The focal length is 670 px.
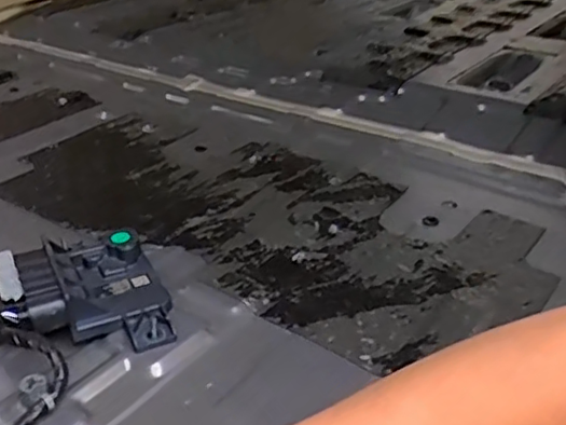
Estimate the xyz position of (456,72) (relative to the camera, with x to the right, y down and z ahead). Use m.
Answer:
(0.279, -0.224, 1.088)

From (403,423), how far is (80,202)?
22.07 inches

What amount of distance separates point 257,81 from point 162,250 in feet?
1.79

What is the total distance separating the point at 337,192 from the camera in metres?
0.77

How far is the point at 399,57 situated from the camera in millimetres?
1131

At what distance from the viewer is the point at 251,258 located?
63.5 cm

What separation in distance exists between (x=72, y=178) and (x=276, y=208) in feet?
0.85

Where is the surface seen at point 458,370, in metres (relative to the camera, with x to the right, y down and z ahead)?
(0.074, 0.067, 0.286)

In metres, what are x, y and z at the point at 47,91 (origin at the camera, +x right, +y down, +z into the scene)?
(-0.389, -0.201, 1.100)

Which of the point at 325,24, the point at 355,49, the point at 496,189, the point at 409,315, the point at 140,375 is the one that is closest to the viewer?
the point at 140,375

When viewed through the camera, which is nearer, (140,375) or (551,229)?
(140,375)

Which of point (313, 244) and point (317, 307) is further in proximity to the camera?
point (313, 244)

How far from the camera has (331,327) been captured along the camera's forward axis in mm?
552

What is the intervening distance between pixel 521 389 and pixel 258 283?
1.139 ft

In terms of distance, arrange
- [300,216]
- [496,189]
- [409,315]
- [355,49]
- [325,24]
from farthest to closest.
[325,24] → [355,49] → [496,189] → [300,216] → [409,315]

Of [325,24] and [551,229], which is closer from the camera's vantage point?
[551,229]

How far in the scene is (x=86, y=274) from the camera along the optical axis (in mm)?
577

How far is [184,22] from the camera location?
4.642 ft

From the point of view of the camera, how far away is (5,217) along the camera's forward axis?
71.6cm

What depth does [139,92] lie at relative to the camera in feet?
3.55

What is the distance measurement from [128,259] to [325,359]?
19.9 centimetres

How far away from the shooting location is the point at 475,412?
271 mm

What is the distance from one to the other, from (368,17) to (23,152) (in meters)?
0.80
